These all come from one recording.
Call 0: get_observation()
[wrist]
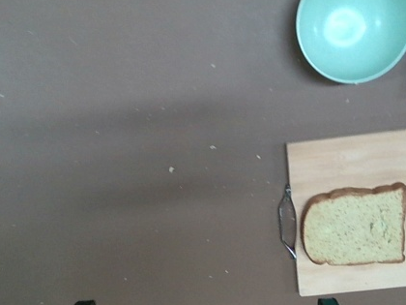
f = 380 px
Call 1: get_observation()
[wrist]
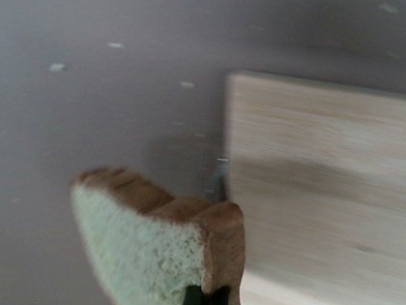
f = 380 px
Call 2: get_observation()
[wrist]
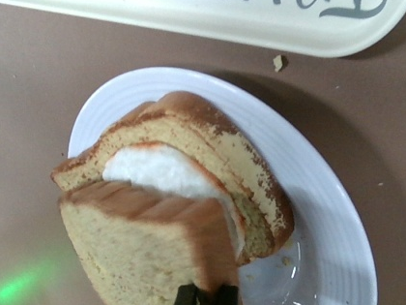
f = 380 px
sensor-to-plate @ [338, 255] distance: 17 cm
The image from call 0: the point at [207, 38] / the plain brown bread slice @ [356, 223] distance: 32 cm
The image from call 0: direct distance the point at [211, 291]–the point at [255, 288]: 7 cm
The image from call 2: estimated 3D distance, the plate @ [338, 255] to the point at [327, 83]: 8 cm
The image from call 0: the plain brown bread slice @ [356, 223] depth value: 51 cm
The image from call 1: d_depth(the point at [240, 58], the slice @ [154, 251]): 8 cm
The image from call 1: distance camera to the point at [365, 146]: 22 cm
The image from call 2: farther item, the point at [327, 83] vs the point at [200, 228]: the point at [327, 83]
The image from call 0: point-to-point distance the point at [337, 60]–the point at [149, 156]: 28 cm
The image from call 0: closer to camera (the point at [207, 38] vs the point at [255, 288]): the point at [207, 38]
